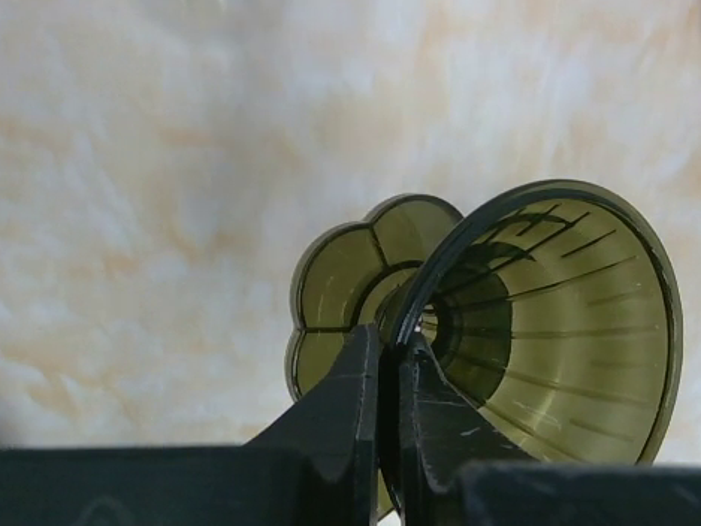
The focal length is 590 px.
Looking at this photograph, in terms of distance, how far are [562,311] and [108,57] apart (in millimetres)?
259

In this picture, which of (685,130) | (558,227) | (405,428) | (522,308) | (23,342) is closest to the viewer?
(405,428)

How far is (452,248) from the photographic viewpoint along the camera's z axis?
131mm

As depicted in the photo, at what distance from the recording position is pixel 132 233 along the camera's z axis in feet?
1.005

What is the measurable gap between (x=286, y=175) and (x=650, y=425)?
21.7 cm

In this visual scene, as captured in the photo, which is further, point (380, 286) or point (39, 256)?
point (39, 256)

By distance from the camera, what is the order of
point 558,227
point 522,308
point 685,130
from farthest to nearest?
point 685,130 > point 522,308 > point 558,227

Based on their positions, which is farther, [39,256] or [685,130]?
[685,130]

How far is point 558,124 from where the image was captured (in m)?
0.344

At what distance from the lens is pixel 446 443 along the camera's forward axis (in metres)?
0.078

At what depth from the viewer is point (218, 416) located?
30.9 cm

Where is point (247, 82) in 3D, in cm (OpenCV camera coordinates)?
(-5.5, -9.6, 31.8)

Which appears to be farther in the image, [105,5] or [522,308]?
[105,5]

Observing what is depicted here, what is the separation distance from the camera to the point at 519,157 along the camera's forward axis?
1.113ft

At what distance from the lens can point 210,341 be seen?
12.21 inches

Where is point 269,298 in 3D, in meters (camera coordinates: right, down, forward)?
(-0.043, 0.019, 0.315)

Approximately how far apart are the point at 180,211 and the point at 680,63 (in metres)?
0.318

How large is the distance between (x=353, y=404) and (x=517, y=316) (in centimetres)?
11.4

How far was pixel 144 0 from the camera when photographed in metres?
0.311

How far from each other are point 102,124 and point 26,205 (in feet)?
0.180

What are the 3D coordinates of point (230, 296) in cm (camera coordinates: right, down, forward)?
(-6.3, 1.8, 31.2)

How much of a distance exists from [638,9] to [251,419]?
338 millimetres

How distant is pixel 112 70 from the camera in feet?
1.010
